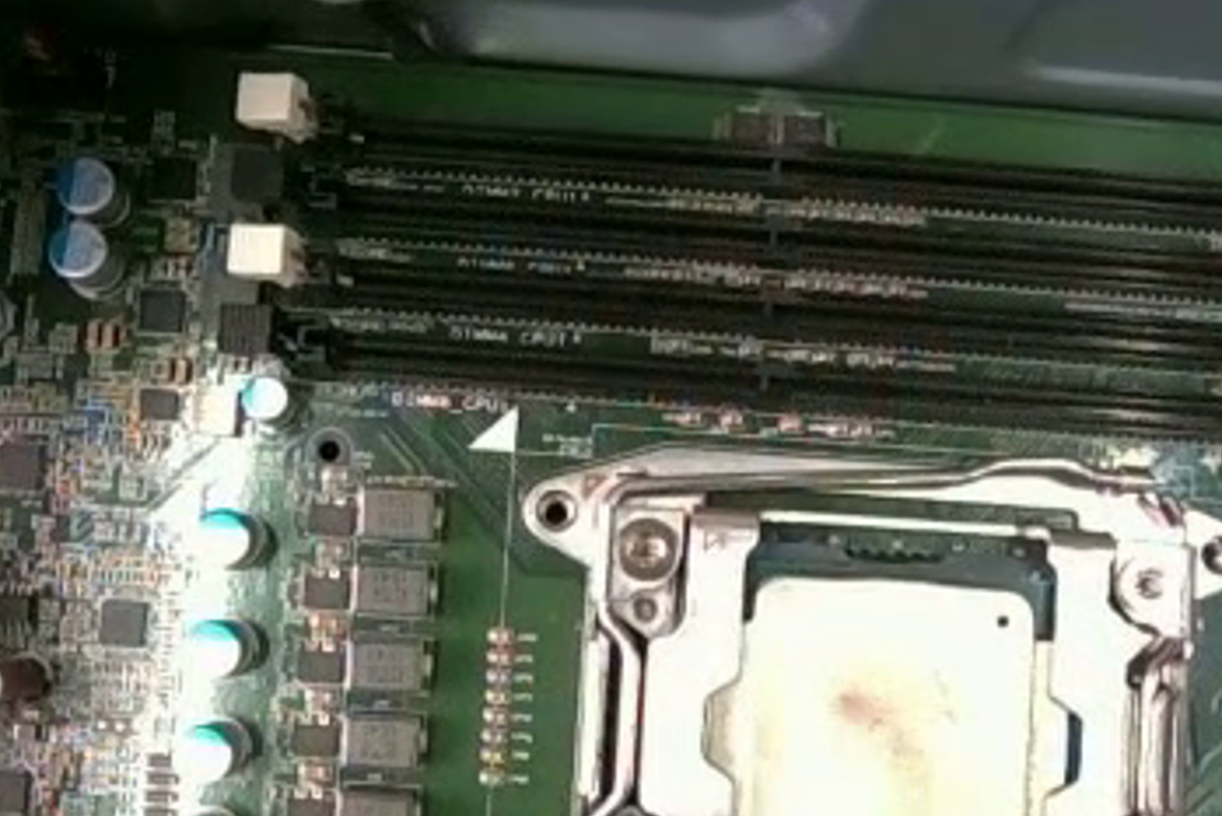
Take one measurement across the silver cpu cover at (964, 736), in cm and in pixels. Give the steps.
Physical span ≈ 8.2 cm
Endpoints: (584, 720), (1185, 746)
Apparent span = √((1185 − 584)² + (746 − 720)²) = 602 px
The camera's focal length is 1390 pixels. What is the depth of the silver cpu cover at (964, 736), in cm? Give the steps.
Depth = focal length × physical span / apparent span = 1390 × 8.2 / 602 = 18.9 cm
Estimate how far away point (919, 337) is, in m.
0.194
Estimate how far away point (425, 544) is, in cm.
19.2
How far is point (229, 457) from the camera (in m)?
0.194
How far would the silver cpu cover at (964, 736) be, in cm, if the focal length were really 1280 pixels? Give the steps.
Depth = focal length × physical span / apparent span = 1280 × 8.2 / 602 = 17.4 cm
